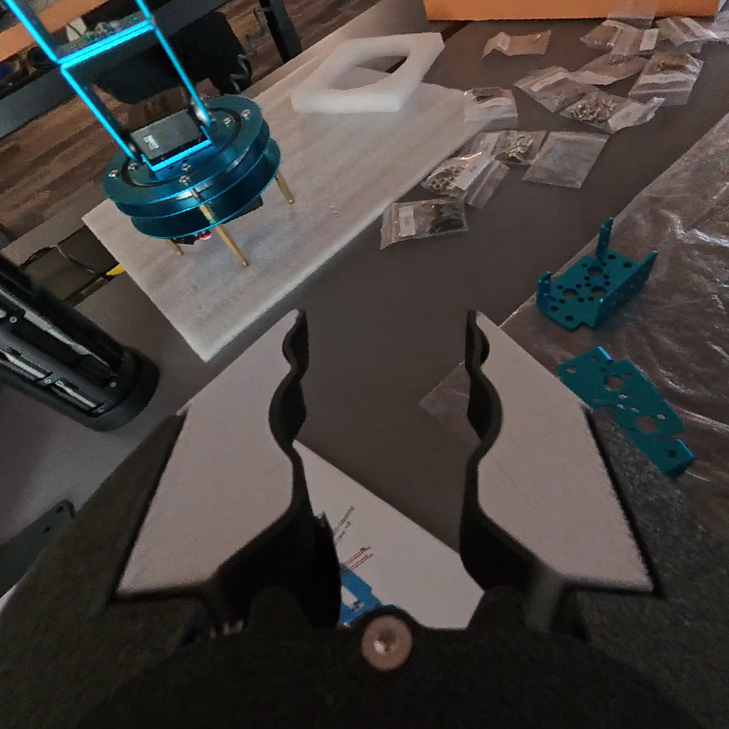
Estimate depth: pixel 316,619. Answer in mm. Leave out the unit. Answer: 190
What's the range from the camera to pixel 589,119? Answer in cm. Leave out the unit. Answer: 31.1
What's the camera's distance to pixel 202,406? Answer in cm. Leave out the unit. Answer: 9.6
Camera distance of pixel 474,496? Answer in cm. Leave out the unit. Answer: 7.3
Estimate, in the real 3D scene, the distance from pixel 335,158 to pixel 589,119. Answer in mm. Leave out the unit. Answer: 202
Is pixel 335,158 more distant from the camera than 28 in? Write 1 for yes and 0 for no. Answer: 0
